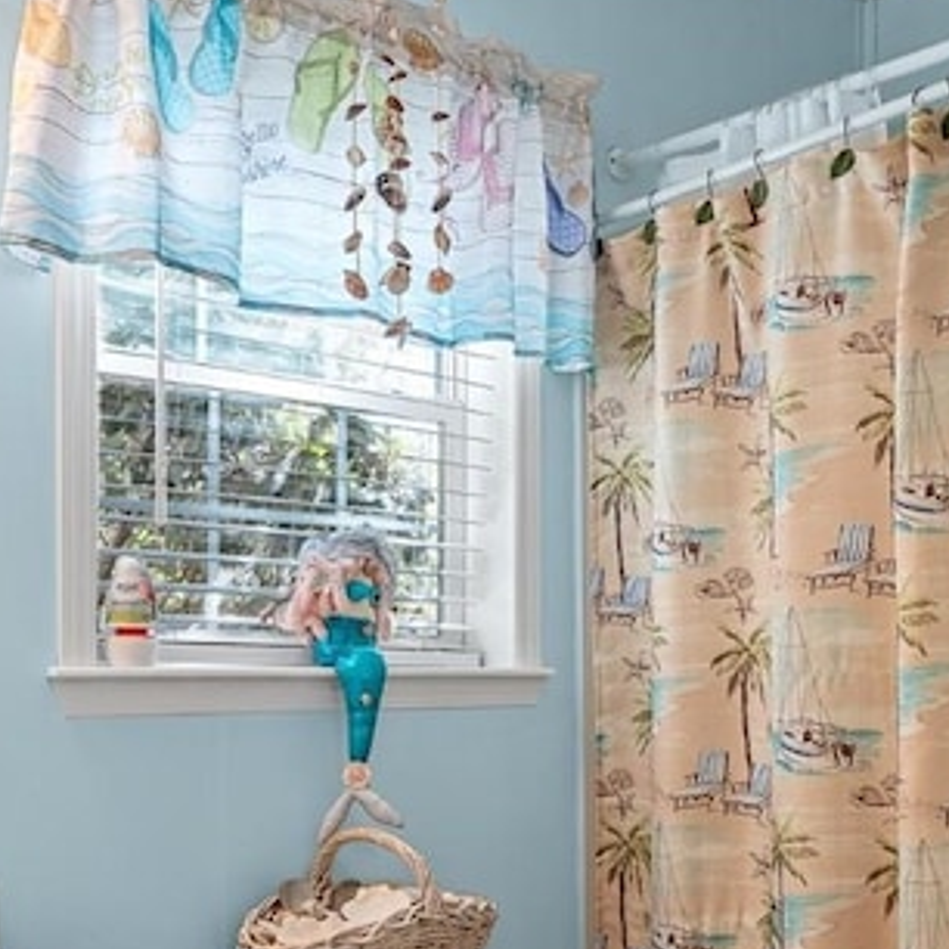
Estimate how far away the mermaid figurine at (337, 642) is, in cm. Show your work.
Edges: (366, 536), (350, 784)
Actual span ≈ 35.5 cm
Span in pixels = √((366 − 350)² + (784 − 536)²) = 249 px
Focal length ≈ 1350 px
Distance = focal length × actual span ÷ span in pixels = 1350 × 35.5 ÷ 249 = 192.5 cm
